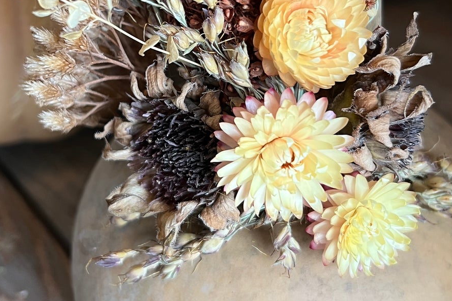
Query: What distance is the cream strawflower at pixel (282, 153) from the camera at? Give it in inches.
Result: It's 13.3 inches away.
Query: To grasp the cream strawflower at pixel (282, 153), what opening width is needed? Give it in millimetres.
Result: I'd put it at 44 millimetres.
